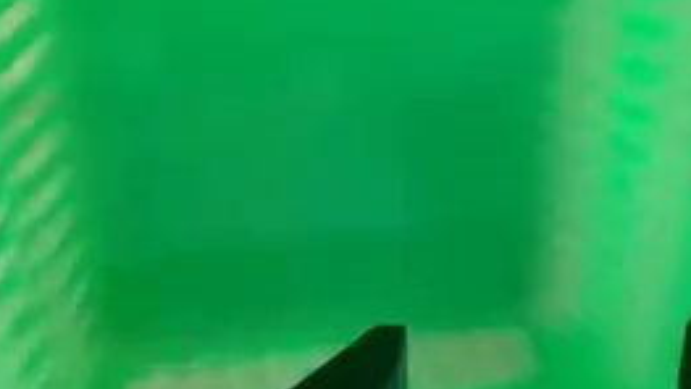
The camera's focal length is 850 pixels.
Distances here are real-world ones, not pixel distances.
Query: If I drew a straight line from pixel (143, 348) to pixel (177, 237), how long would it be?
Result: 0.028 m.
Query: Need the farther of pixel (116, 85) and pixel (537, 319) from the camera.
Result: Pixel (537, 319).
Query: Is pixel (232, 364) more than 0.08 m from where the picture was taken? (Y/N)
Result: Y.
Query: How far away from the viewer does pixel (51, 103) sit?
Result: 0.159 m.
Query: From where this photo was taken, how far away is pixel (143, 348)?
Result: 0.187 m.
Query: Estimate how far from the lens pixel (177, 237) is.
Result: 0.176 m.
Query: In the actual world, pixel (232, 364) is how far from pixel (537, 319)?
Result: 0.072 m.
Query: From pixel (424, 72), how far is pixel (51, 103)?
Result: 0.068 m.
